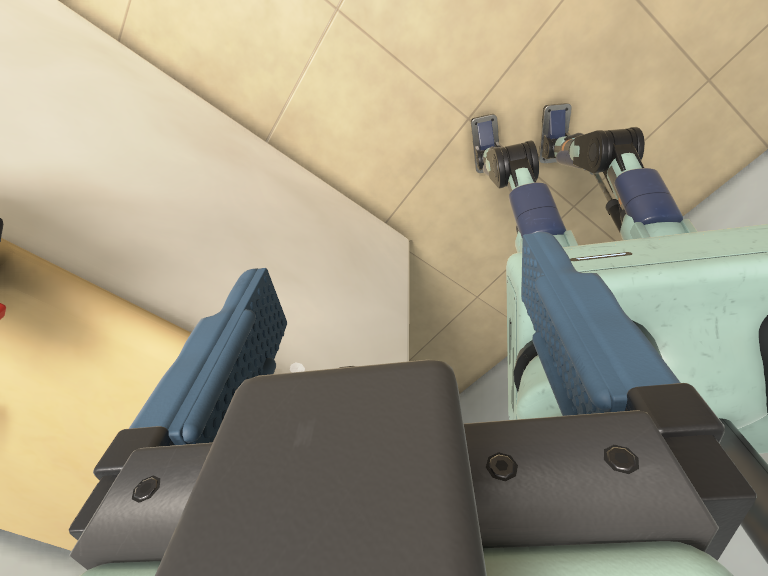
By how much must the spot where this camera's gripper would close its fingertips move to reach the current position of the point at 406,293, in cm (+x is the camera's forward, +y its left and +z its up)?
(94.1, -5.6, -1.7)

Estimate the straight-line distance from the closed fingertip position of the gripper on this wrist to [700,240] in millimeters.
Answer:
466

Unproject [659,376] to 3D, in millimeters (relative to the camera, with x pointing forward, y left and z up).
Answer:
(85, -57, -18)

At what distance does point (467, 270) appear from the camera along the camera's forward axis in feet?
4.798

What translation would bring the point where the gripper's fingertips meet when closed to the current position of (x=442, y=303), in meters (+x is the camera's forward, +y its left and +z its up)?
(1.391, -0.218, -0.061)

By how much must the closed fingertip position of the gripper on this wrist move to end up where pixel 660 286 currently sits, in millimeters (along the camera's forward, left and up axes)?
(264, -282, -1)

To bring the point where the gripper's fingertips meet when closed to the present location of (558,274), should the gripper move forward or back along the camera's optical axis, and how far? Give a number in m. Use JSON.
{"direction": "back", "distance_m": 0.038}

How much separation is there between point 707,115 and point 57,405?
163.1cm

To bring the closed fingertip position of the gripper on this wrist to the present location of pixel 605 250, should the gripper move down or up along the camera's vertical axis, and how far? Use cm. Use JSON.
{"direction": "up", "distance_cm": 4.1}

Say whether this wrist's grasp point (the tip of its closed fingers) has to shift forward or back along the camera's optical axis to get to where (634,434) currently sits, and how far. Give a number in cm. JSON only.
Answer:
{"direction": "back", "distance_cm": 9.3}

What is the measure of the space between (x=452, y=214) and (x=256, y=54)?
0.735 metres

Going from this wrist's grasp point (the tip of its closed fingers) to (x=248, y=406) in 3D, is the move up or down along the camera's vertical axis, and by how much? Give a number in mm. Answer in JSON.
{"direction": "down", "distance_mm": 18}

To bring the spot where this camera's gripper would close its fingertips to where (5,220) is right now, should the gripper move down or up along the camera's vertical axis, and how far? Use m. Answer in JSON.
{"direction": "up", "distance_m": 0.089}

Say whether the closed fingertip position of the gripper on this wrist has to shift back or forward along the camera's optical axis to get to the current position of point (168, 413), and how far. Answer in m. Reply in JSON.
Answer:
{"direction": "back", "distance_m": 0.060}

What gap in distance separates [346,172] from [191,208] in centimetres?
58.7

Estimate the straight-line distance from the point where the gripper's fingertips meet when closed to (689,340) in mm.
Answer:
427

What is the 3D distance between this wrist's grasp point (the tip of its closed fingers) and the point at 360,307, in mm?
767

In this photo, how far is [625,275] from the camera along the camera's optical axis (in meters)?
0.428

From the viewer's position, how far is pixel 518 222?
0.717 meters

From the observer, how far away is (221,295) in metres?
0.694
